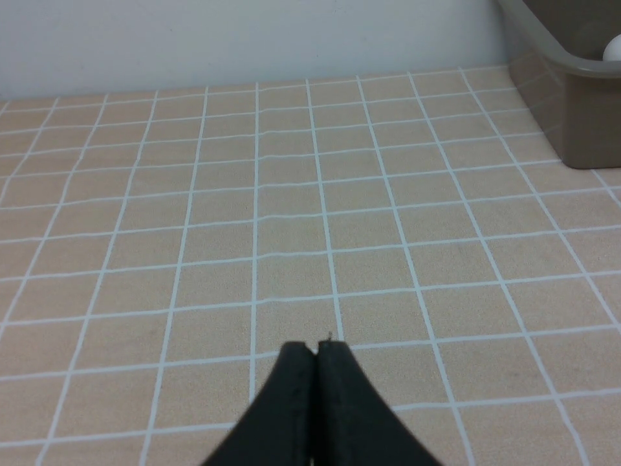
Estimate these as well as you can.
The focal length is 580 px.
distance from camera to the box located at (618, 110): 36.8 cm
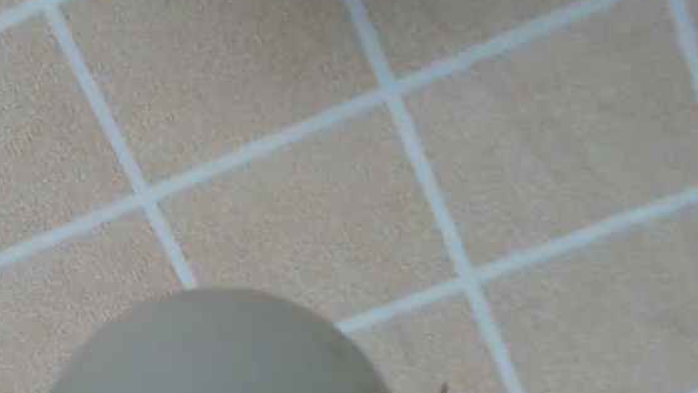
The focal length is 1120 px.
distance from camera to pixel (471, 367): 21.2 cm
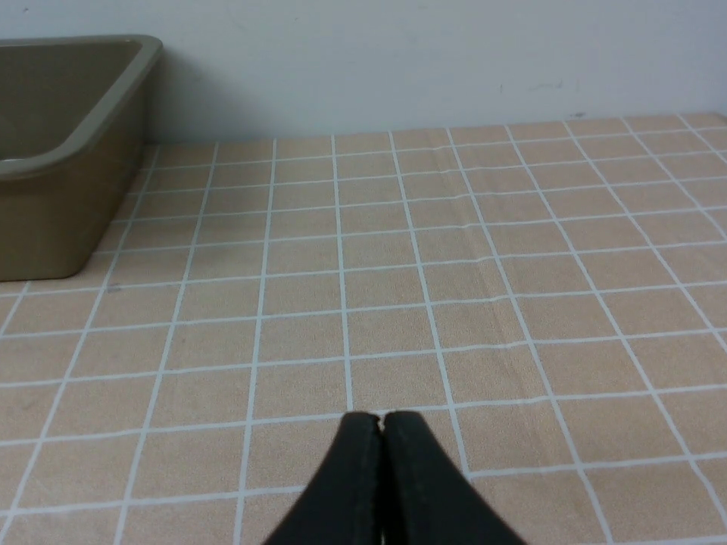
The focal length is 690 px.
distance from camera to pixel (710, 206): 46.0 cm
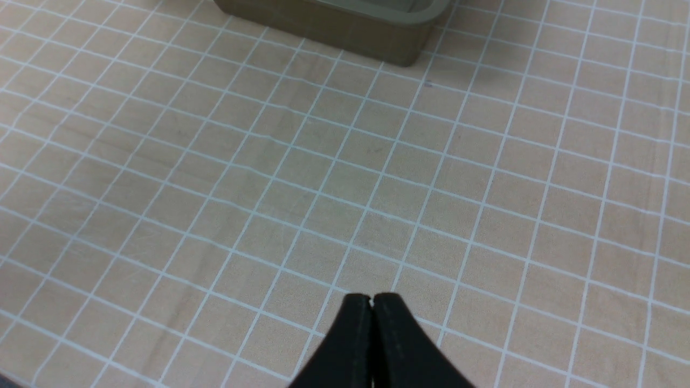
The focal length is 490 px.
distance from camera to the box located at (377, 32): 47.2 cm
